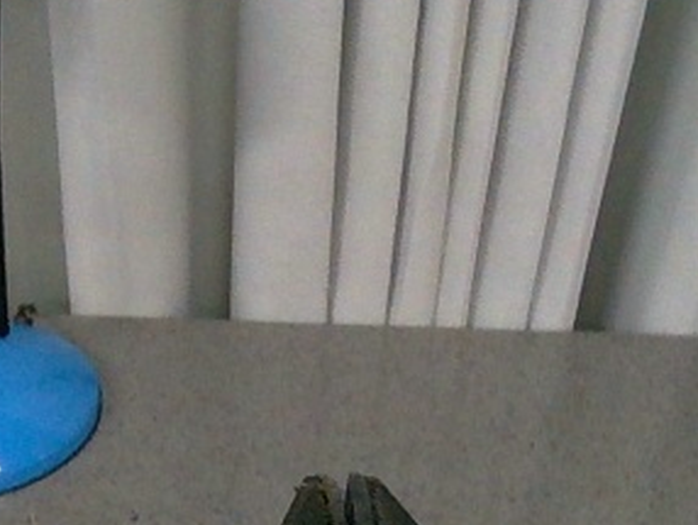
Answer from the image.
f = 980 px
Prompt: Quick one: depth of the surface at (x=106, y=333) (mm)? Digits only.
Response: 576

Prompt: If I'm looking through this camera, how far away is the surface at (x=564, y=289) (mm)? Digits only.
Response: 607

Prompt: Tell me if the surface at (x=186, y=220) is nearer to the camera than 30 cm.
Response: No

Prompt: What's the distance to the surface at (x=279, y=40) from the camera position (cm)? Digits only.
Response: 50

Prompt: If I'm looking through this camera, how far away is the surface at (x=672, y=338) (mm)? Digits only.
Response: 621

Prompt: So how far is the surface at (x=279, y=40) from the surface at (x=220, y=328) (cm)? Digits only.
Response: 18

